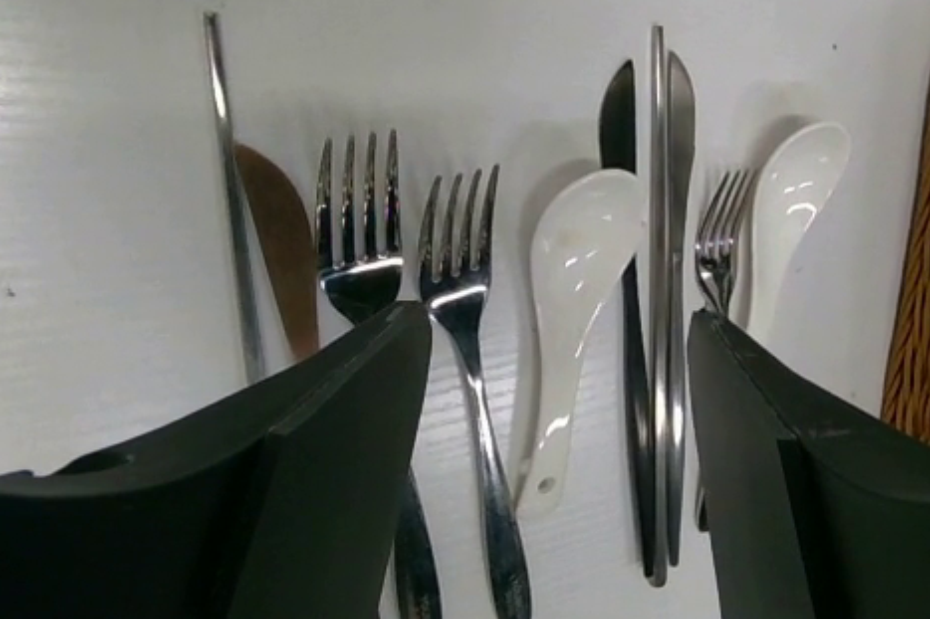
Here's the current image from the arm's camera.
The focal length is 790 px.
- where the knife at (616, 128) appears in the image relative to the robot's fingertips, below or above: Above
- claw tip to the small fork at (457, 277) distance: 12 centimetres
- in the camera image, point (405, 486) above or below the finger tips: Below
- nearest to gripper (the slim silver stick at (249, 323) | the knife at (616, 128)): The slim silver stick
